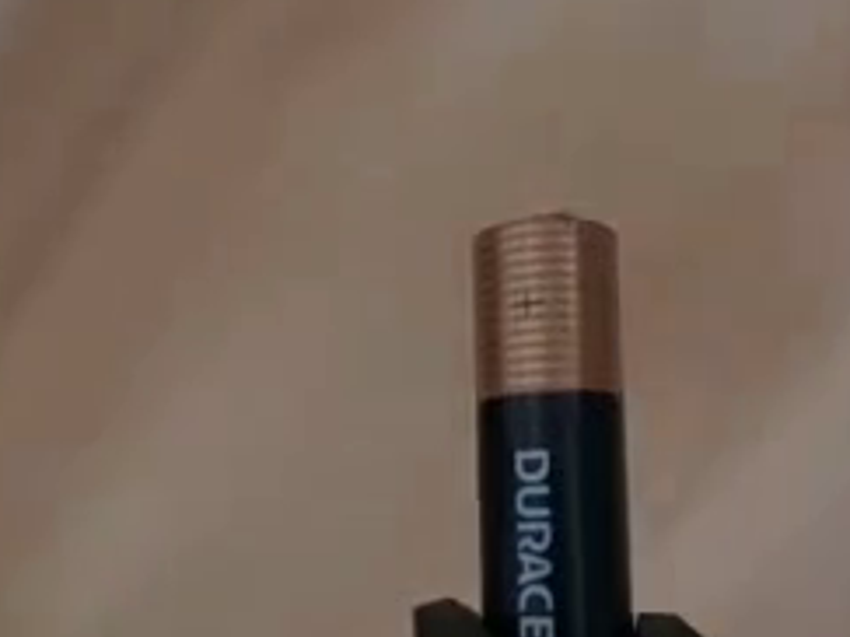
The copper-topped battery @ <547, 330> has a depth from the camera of 0.10 m.
